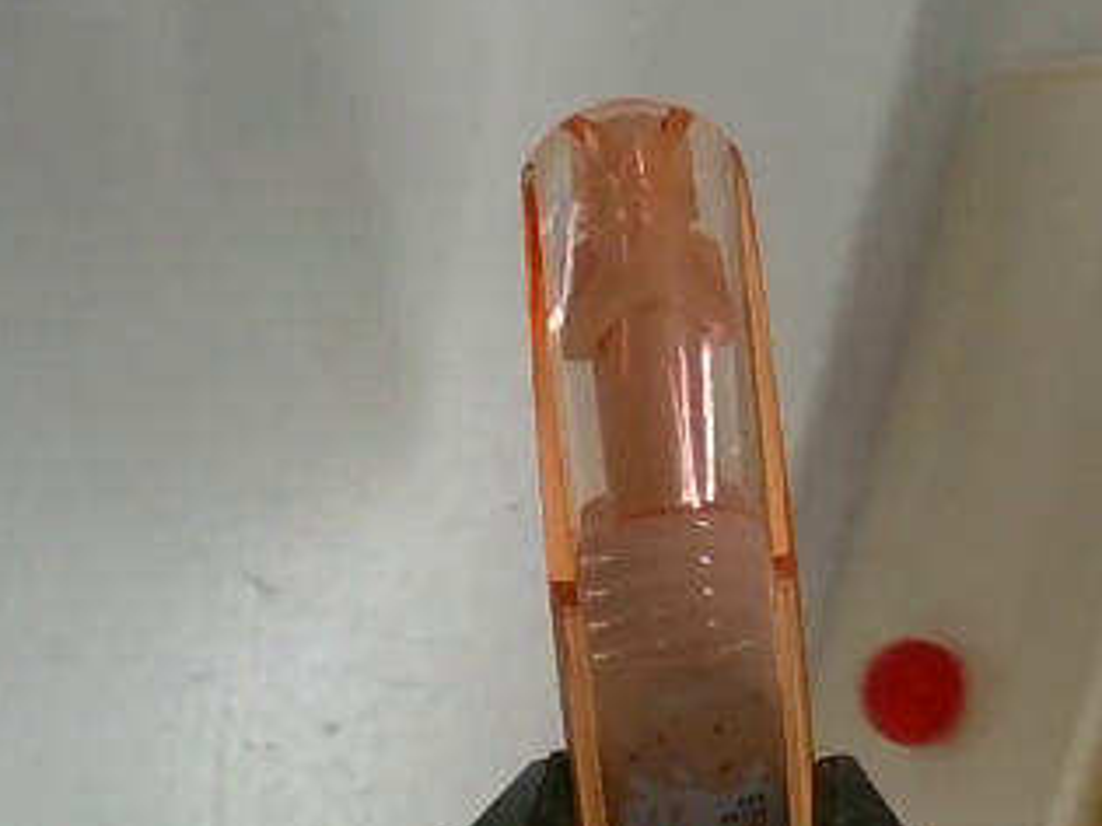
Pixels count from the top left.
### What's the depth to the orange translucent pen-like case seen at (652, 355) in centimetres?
13.2

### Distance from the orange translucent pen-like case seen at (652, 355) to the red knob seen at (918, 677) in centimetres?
12.3

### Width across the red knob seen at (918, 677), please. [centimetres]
1.8

